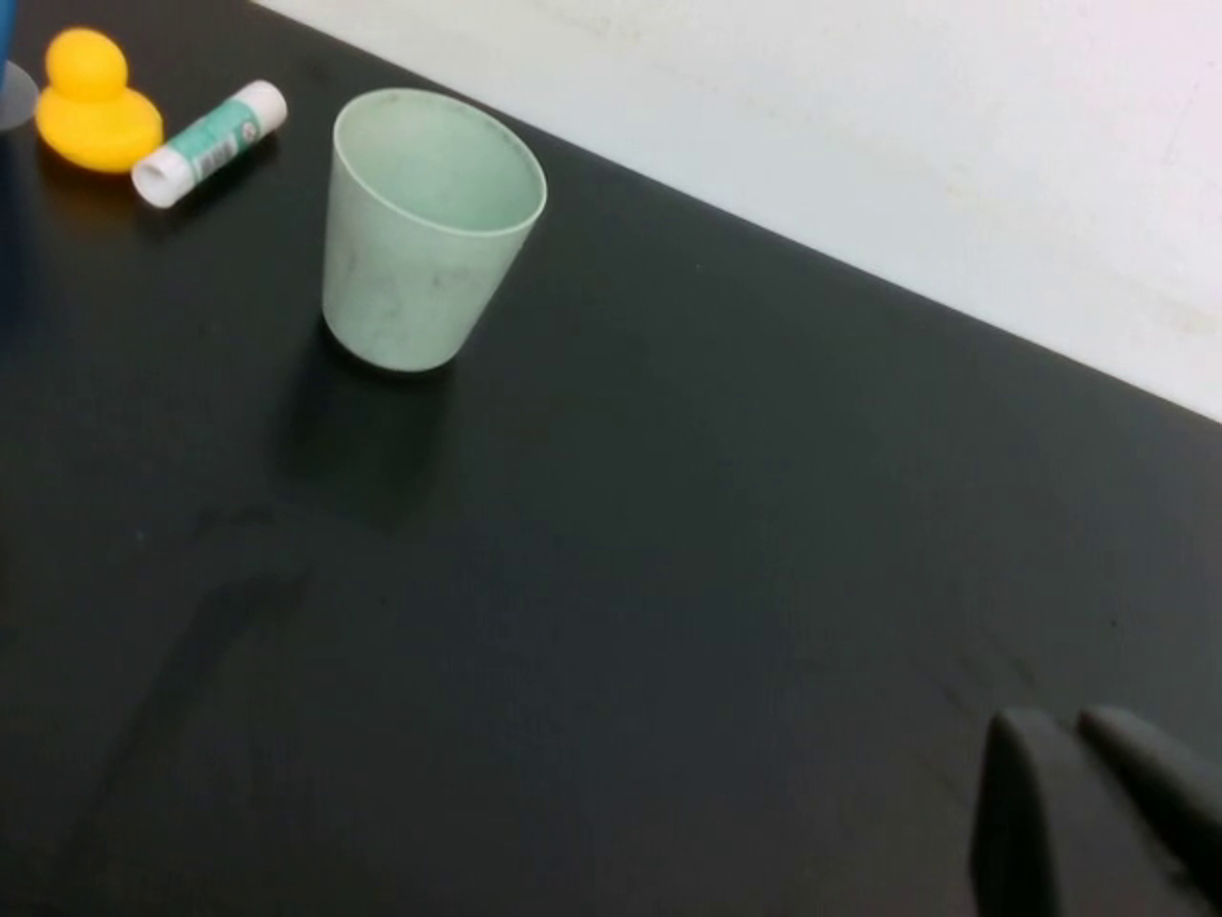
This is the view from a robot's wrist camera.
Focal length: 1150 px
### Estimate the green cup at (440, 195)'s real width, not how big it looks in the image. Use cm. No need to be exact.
7

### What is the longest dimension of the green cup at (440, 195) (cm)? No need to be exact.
11

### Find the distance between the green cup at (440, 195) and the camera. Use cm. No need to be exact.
46

